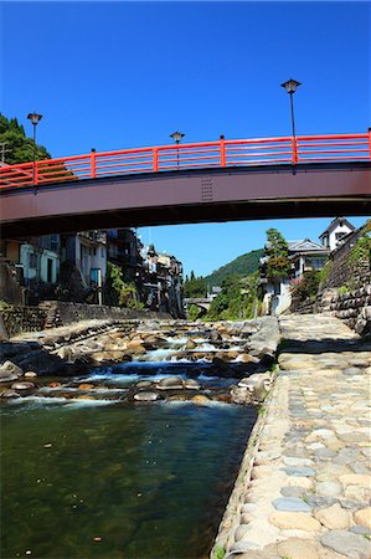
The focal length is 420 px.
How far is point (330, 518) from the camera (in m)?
3.182
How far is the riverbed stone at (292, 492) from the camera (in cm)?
366.4
